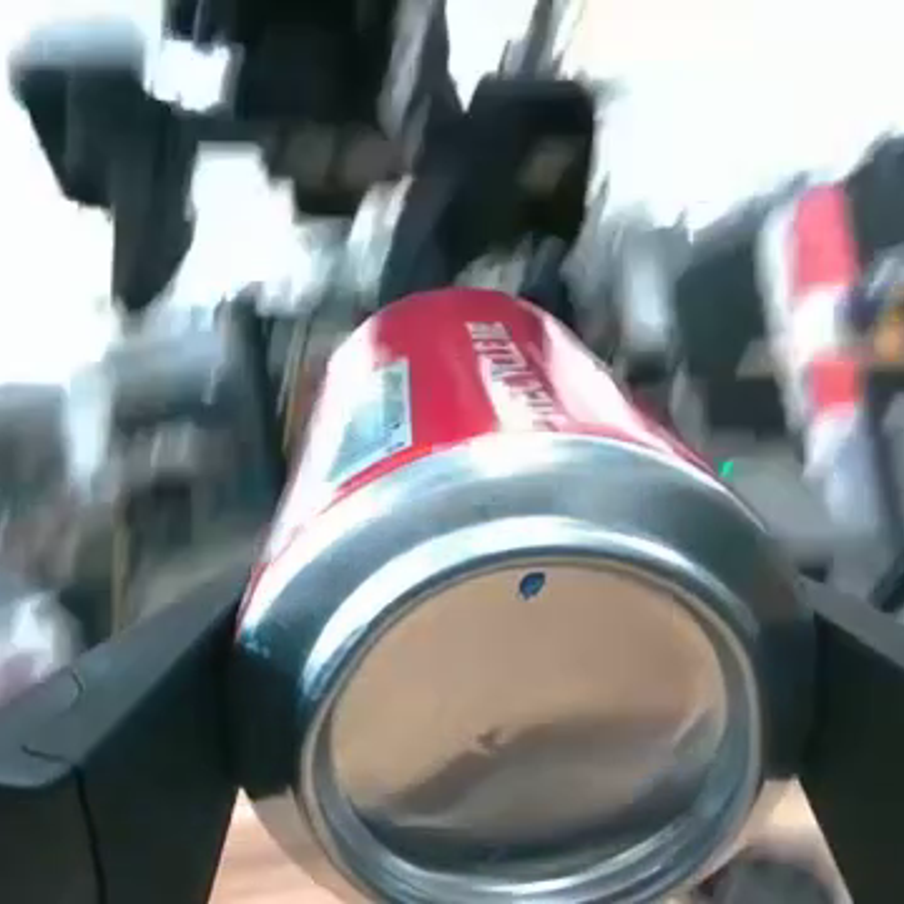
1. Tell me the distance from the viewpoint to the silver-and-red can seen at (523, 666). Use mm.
81
